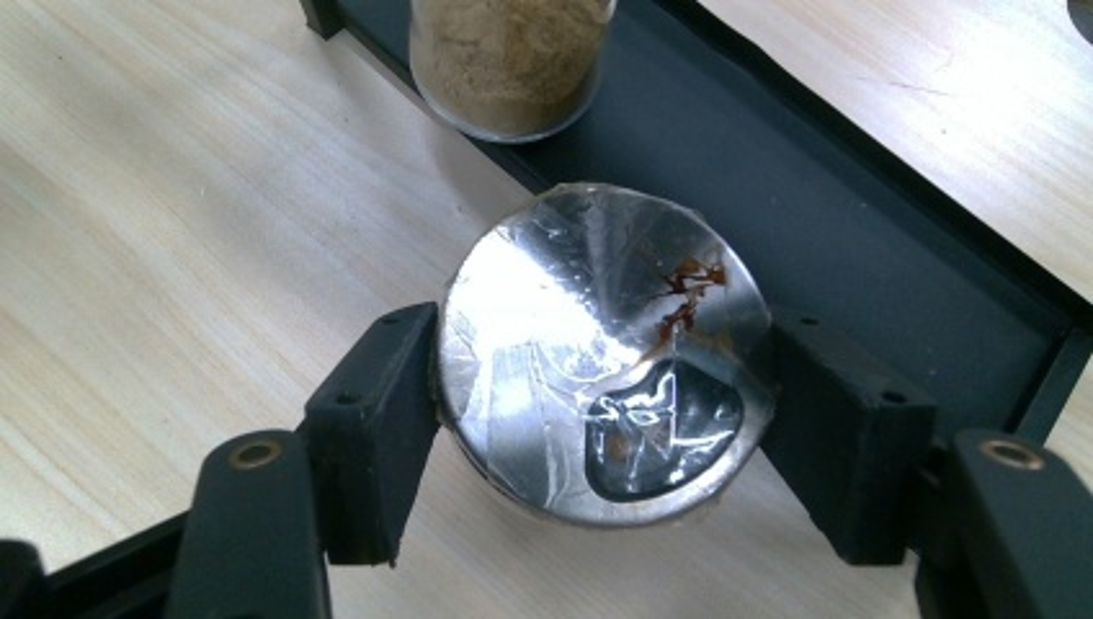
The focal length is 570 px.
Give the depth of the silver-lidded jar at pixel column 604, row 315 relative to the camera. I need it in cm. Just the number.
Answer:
8.7
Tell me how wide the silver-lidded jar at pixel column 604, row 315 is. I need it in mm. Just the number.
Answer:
49
